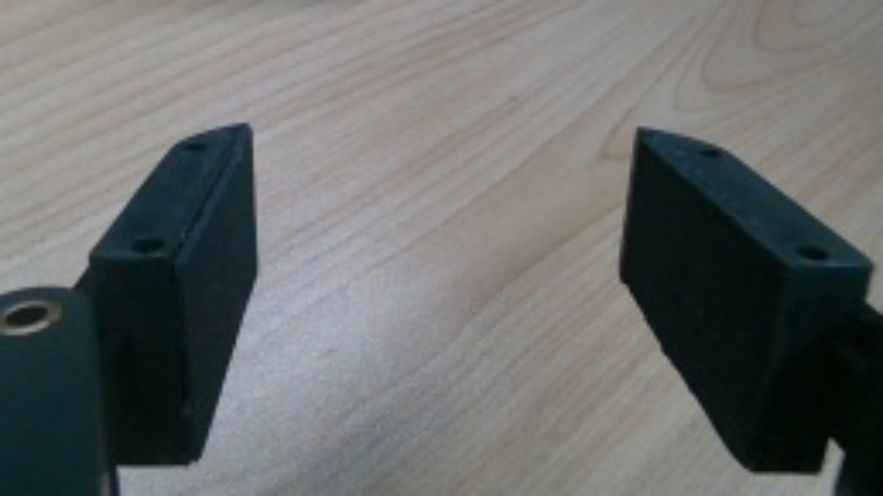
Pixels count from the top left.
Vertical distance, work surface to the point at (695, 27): 0 inches.
